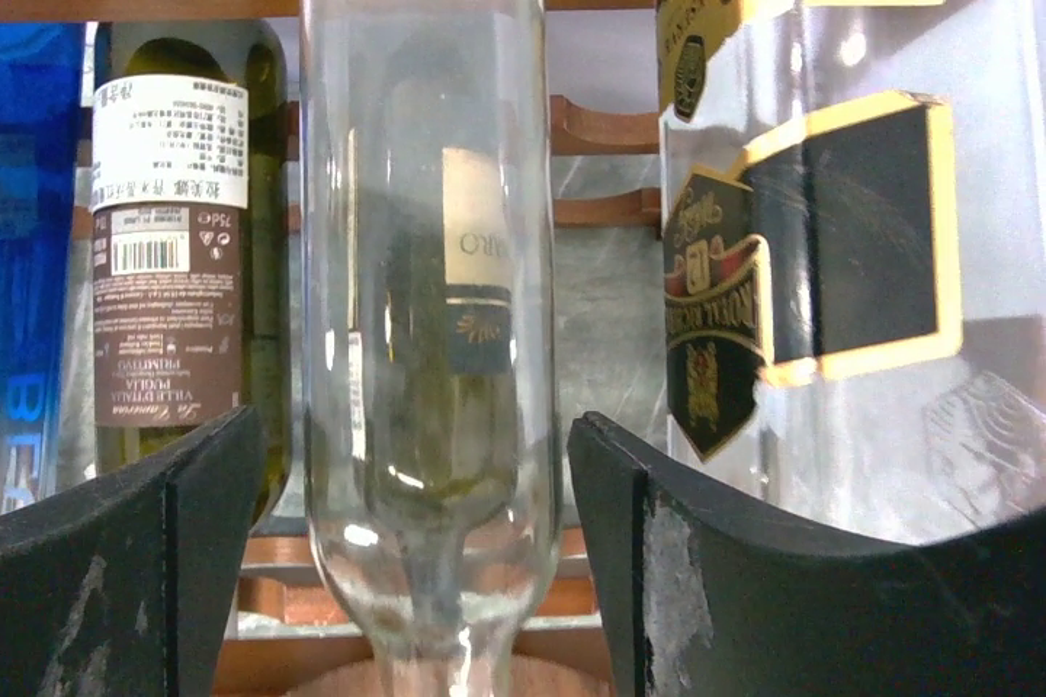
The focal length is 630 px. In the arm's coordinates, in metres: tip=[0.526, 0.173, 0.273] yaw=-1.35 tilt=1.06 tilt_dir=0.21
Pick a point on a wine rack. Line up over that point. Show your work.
Wine rack: pixel (313, 664)
Spot straight below the gripper: (417, 424)
Offset right in the image ≈ -0.028 m
Offset up in the image ≈ -0.060 m
Image right, in the arm's axes = (cos(yaw), sin(yaw)) = (cos(-1.35), sin(-1.35)) = (0.219, -0.976)
Image up, in the arm's axes = (-sin(yaw), cos(yaw)) = (0.976, 0.219)
Move = offset right × image right + offset up × image up = -0.028 × (0.219, -0.976) + (-0.060) × (0.976, 0.219) = (-0.065, 0.014) m
Goal = tip + move = (0.526, 0.173) + (-0.065, 0.014) = (0.461, 0.187) m
Distance to move = √((-0.065)² + 0.014²) = 0.066 m
Lined up already (within 0.02 m)? 0.066 ≥ 0.02, so no
